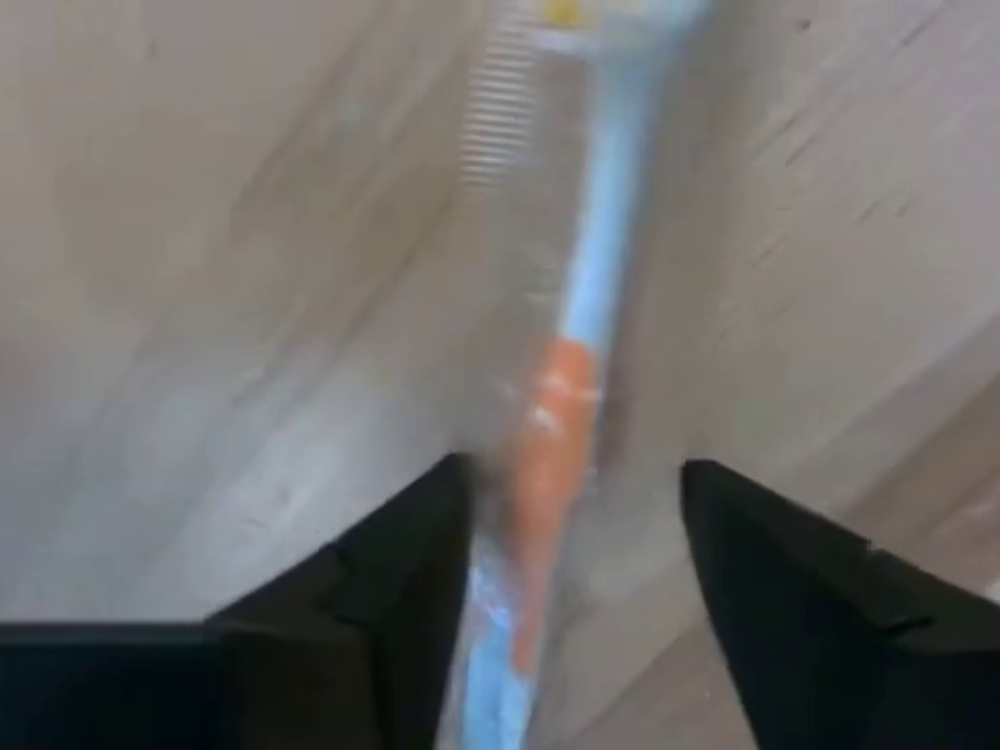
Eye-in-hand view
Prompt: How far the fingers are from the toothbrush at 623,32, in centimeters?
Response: The straight-line distance between the gripper tips and the toothbrush at 623,32 is 6.9 cm.

